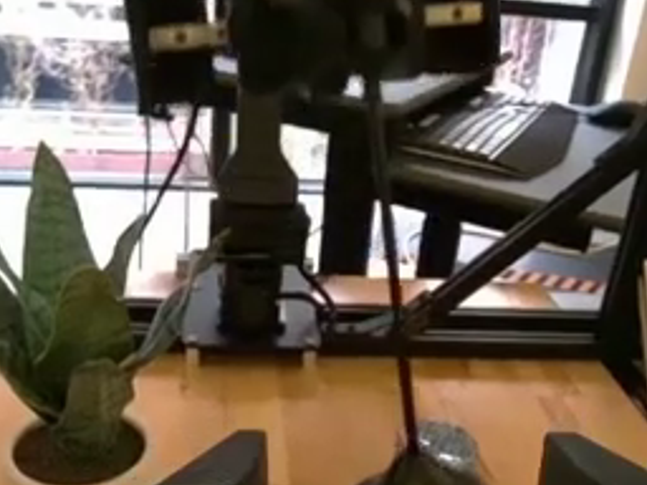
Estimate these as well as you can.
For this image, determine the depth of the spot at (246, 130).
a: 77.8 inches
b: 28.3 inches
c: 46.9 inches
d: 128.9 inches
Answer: b
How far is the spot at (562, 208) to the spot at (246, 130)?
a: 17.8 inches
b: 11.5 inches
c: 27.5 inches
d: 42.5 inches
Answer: b
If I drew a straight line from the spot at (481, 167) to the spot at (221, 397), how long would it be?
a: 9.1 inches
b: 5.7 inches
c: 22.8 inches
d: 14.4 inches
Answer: c
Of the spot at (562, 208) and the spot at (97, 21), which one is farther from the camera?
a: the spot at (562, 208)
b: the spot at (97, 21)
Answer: b
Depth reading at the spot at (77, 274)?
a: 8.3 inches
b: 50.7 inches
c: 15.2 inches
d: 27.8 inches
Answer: c
